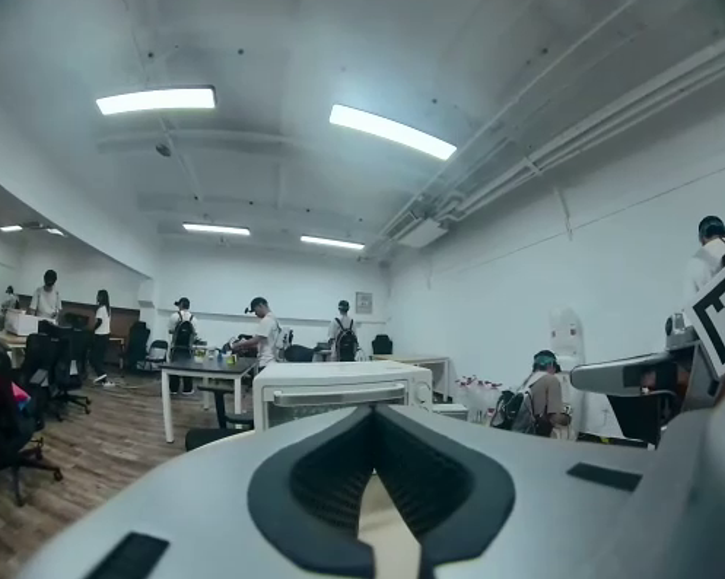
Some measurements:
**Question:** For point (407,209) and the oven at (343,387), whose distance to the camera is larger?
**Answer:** The more distant is point (407,209).

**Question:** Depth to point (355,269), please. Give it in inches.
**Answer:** Estimated at 210.5 in.

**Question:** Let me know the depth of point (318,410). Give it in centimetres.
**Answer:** Estimated at 44.4 cm.

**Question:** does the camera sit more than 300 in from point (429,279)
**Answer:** Nope.

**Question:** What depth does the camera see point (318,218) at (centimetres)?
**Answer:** The depth is 416.7 cm.

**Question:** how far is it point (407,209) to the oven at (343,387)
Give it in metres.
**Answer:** Approximately 3.304 m.

